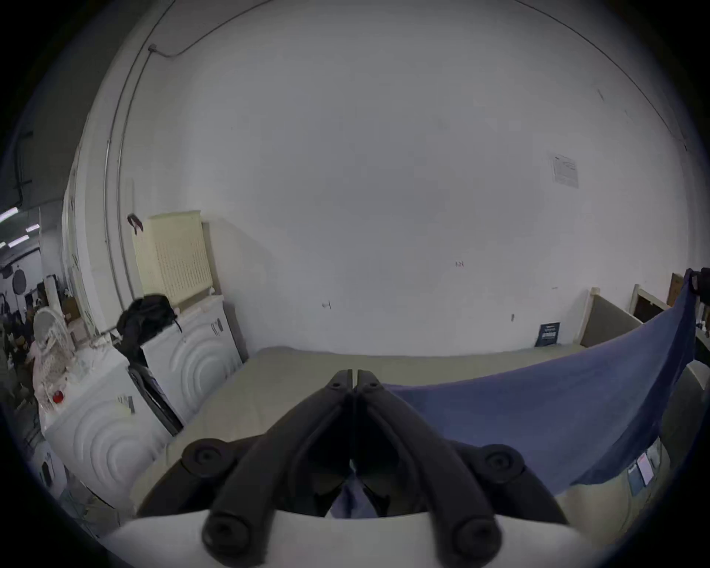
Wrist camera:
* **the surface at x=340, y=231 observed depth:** 90.9 cm
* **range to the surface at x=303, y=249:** 96.4 cm
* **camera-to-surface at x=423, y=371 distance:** 87.4 cm
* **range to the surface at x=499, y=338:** 92.4 cm
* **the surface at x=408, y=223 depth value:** 84.8 cm
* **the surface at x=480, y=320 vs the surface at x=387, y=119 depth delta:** 20.2 cm
